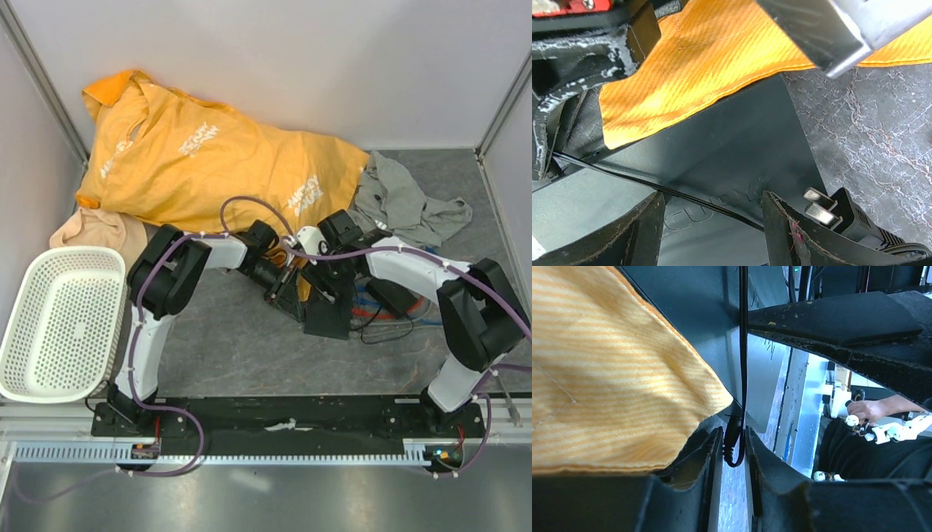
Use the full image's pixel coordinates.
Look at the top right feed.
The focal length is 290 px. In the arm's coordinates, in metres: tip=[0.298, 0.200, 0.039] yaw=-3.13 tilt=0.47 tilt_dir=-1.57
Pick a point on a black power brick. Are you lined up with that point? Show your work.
Black power brick: at (852, 217)
Going straight down, the gripper lands at: (712, 195)
Offset right in the picture ≈ 0.061 m
Offset up in the picture ≈ 0.003 m
Picture right, in the arm's axes = (cos(yaw), sin(yaw)) = (cos(-3.13), sin(-3.13)) = (-1.000, -0.012)
Picture up, in the arm's axes = (-sin(yaw), cos(yaw)) = (0.012, -1.000)
Move = offset right × picture right + offset up × picture up = 0.061 × (-1.000, -0.012) + 0.003 × (0.012, -1.000) = (-0.061, -0.004) m
Target = tip + move = (0.298, 0.200) + (-0.061, -0.004) = (0.237, 0.196) m
Length of the move = √((-0.061)² + (-0.004)²) = 0.061 m
Lined up (within 0.02 m)? 0.061 ≥ 0.02, so no
